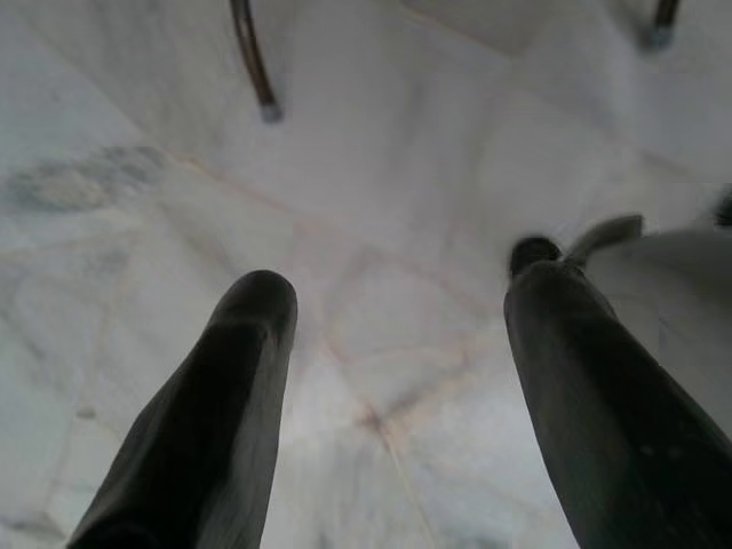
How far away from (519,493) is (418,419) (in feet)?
0.531

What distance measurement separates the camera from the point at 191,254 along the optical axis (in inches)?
24.76

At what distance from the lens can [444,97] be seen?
1.828 ft

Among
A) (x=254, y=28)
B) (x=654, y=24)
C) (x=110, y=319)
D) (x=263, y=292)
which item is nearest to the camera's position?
(x=263, y=292)

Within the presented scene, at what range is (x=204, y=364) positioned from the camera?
0.224 feet

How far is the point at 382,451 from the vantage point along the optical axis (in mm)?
625

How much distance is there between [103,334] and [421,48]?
0.578 m

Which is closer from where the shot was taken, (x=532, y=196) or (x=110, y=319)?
(x=532, y=196)

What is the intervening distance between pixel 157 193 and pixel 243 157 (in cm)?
13.1

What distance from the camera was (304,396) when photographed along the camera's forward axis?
0.631m

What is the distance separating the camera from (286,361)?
0.317 ft

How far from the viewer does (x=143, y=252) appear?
0.639 m

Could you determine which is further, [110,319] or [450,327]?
[110,319]

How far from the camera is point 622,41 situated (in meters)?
0.521

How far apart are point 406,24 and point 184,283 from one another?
1.437 feet

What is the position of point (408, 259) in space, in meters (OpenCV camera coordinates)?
(0.050, -0.019, 0.588)

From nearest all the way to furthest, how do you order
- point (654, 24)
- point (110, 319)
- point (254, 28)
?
point (654, 24) < point (254, 28) < point (110, 319)

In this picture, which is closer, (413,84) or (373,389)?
(413,84)

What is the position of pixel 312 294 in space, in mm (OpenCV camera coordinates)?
(-74, 26, 612)

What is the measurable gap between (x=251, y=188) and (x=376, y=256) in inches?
7.32

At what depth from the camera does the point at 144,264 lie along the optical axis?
2.102 ft

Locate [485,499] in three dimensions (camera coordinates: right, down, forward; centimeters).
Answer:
(15.2, 29.4, 60.9)

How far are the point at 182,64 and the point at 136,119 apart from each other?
95mm
